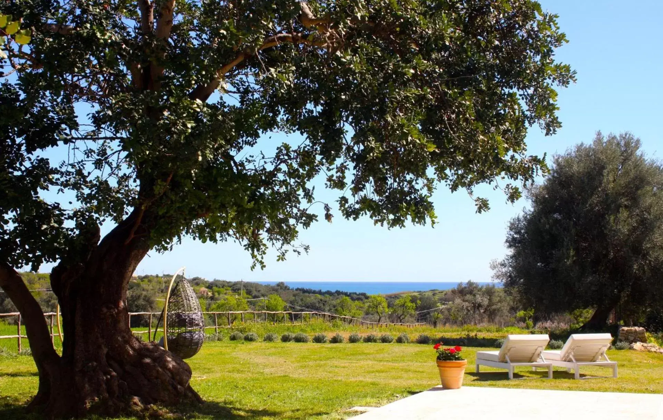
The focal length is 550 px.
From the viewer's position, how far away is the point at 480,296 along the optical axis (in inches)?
1415

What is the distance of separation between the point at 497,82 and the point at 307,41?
2847mm

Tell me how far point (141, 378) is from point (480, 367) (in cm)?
809

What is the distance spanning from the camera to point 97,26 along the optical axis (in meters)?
6.74

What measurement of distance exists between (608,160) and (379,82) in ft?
52.4

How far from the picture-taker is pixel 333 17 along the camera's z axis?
23.5ft

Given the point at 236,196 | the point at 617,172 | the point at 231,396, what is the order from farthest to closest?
1. the point at 617,172
2. the point at 231,396
3. the point at 236,196

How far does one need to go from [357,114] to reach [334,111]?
0.29m

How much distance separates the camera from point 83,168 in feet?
24.6

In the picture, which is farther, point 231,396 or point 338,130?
point 231,396

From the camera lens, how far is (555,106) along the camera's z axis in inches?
312

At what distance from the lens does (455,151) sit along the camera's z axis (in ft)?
25.1

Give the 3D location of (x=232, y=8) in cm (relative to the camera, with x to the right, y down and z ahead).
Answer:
(-130, -264, 723)

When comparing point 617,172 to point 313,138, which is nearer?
point 313,138

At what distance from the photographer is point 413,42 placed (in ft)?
25.0

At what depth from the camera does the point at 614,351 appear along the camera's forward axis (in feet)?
52.4

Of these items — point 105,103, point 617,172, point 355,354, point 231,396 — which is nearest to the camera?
point 105,103

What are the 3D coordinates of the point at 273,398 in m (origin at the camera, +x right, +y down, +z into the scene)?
(-0.99, 3.21, 9.40)

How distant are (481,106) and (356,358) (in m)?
9.60

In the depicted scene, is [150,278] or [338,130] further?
[150,278]

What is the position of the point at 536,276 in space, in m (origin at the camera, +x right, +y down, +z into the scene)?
(7.31, 2.38, 19.62)

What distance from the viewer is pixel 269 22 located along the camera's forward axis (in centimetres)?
668

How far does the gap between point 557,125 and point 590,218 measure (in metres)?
13.1
